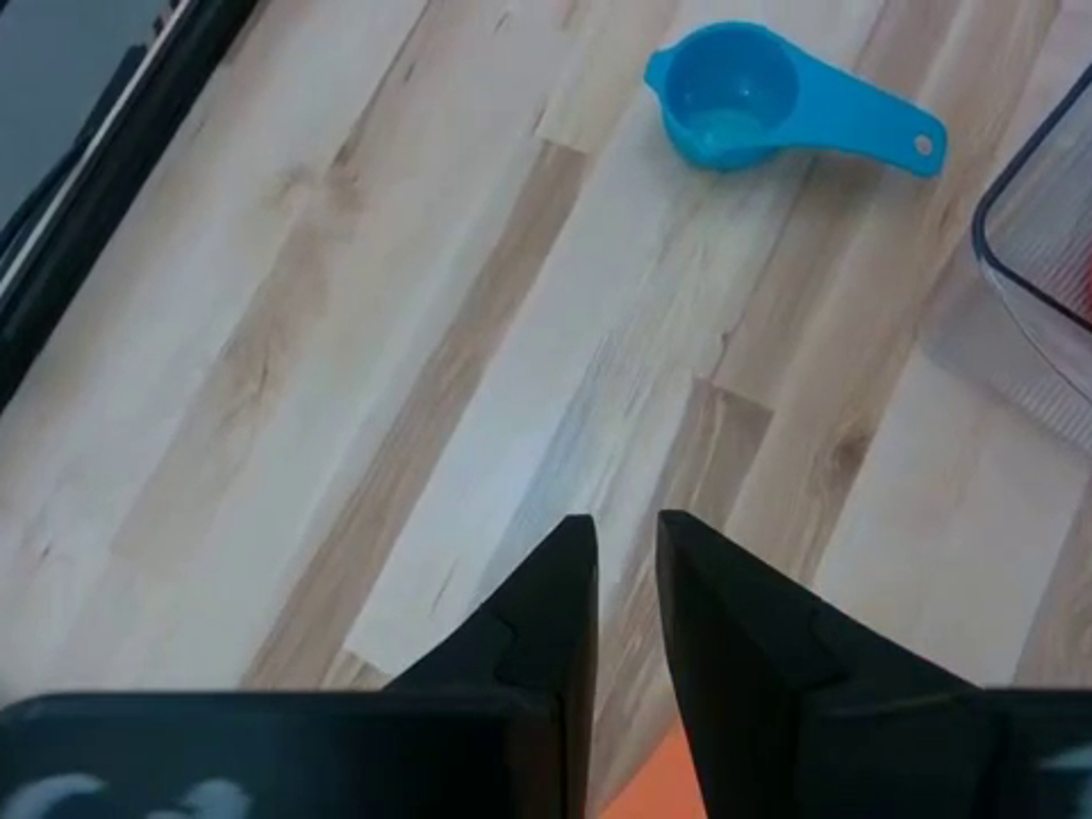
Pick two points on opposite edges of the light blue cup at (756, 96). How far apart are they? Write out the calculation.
True span ≈ 11.6 cm
Edge pixels: (653, 93), (908, 101)
Span in pixels = sqrt((908 - 653)^2 + (101 - 93)^2) = 255 px
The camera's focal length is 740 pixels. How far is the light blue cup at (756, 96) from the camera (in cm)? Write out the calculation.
Distance from the camera = focal length * true span / span in pixels = 740 * 11.6 / 255 = 33.7 cm
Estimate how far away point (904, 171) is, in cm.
35.5
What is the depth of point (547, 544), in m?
0.09
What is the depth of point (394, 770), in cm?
3.6
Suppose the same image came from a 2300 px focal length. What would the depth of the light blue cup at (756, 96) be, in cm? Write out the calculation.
Distance from the camera = focal length * true span / span in pixels = 2300 * 11.6 / 255 = 104.6 cm
